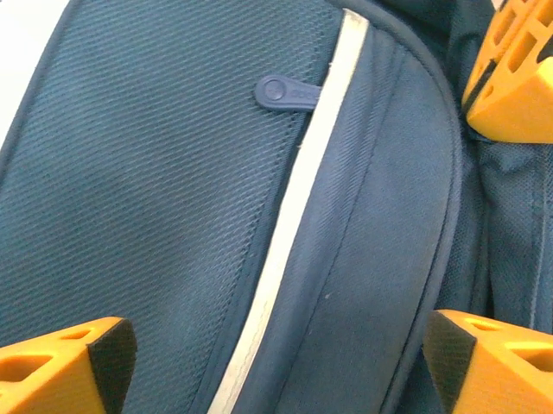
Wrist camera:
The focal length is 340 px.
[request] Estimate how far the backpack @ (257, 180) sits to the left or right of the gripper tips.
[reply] Left by 0.8 centimeters
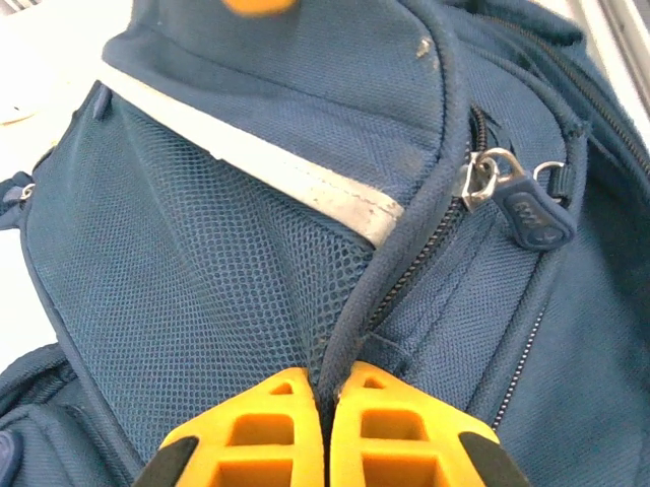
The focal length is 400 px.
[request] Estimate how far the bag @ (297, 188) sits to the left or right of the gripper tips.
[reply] Left by 0.8 centimeters
